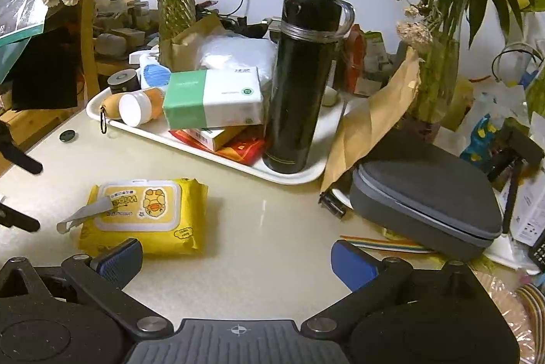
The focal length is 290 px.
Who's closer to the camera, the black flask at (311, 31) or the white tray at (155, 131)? The black flask
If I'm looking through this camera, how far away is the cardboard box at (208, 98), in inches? 14.6 in
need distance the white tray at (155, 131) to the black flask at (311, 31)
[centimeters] 28.5 cm
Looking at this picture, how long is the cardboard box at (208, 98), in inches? 5.1 in
